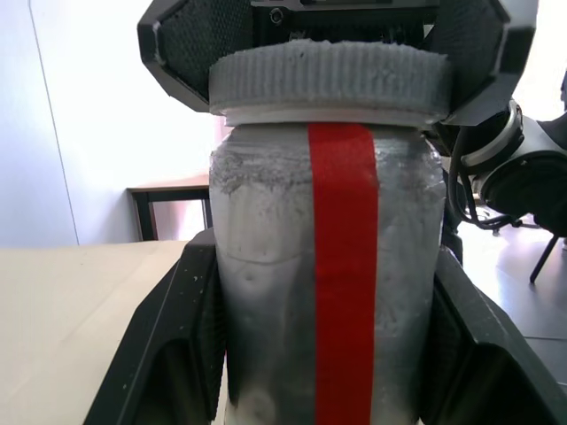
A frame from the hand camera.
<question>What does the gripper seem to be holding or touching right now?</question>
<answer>It appears to be holding a silvery-grey container with a ridged cap.</answer>
<question>Camera distance of pixel (321,340)? Roughly is fine.</question>
<answer>The z-distance from the camera to pixel (321,340) is 6 cm.</answer>
<question>What depth does the camera see pixel (319,129) at? Roughly is fine.</question>
<answer>The distance from the camera to pixel (319,129) is 6 cm.</answer>
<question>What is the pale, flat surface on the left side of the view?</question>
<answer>A light-coloured tabletop</answer>
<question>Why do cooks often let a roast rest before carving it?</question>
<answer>Resting helps the meat hold on to its juices, so less runs out when it is cut.</answer>
<question>Estimate depth: the ribbed lid at (327,79). Roughly is fine.</question>
<answer>Along the camera's viewing axis, the ribbed lid at (327,79) is 6 cm out.</answer>
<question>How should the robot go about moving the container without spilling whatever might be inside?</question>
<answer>Keep it upright, hold it firmly without squeezing too hard, and move it slowly.</answer>
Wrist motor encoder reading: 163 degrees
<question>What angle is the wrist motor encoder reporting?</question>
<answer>The wrist motor encoder is reporting 163 degrees.</answer>
